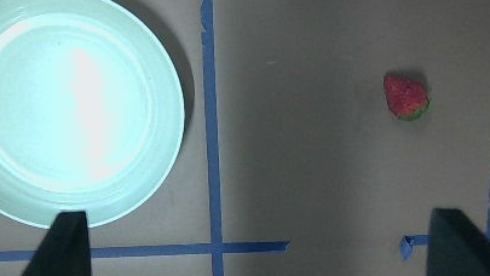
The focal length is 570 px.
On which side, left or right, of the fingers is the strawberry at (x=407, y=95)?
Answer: right
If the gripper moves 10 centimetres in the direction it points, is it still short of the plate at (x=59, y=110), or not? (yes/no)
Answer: Yes
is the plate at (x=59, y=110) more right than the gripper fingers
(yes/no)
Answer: No
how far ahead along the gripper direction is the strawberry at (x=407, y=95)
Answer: 11.0 inches in the pointing direction.
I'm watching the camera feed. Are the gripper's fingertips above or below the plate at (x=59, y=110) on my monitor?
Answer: In the picture, the gripper's fingertips are below the plate at (x=59, y=110).
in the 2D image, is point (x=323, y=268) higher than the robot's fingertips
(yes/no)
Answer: No.
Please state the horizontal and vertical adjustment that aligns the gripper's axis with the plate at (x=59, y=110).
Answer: You'd move 5.7 inches left and 1.6 inches down.
